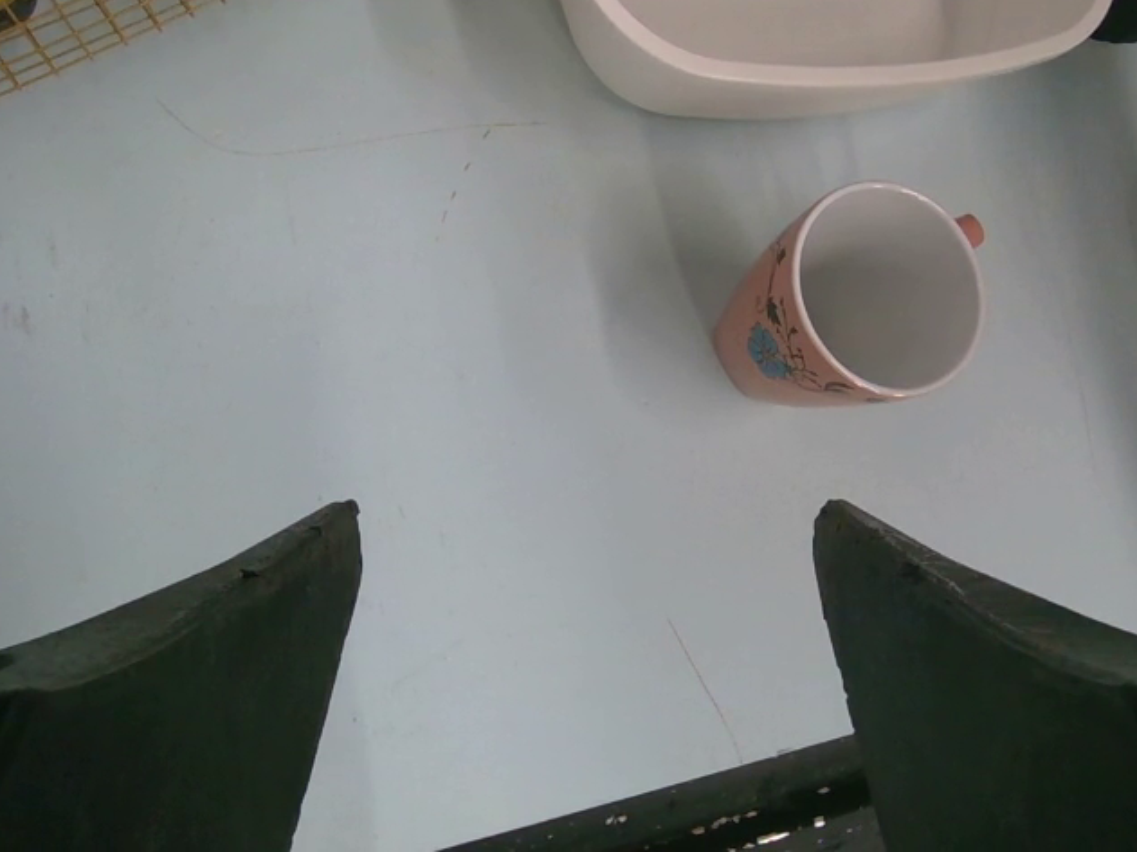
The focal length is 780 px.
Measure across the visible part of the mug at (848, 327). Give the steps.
Physical size ≈ 8.0 cm
Edges: (848, 186), (848, 404)
Size in pixels = 404 - 186 = 218 px
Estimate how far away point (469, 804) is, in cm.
32.3
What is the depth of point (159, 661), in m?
0.080
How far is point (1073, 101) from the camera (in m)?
0.450
